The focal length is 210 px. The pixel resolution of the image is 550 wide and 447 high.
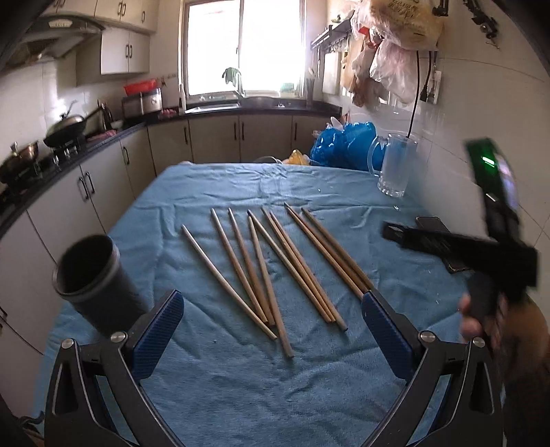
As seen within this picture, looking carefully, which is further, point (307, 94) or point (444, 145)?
point (307, 94)

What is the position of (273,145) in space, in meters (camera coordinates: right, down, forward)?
(0.000, -0.595, 1.412)

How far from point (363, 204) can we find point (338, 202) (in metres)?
0.06

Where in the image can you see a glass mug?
(395, 169)

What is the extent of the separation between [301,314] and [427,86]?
743 millimetres

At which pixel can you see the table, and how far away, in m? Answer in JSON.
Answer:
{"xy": [240, 384], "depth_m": 0.157}

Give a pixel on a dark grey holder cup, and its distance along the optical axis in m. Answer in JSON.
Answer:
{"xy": [96, 279], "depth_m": 0.126}

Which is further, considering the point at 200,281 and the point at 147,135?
the point at 147,135

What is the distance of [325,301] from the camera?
0.24 metres

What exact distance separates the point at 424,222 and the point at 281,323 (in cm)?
37.3

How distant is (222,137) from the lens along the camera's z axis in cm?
136.1

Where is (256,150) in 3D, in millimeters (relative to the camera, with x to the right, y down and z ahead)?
(-123, -569, 1432)

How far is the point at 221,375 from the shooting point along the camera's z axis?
163mm

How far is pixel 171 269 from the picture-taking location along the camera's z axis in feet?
0.86

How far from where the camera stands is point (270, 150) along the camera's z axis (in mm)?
1437

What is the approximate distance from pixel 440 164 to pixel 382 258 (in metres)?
0.44

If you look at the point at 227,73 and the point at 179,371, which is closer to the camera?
the point at 179,371

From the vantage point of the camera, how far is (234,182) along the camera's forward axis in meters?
0.48

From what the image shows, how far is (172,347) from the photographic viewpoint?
17.8 centimetres

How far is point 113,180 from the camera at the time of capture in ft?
3.15
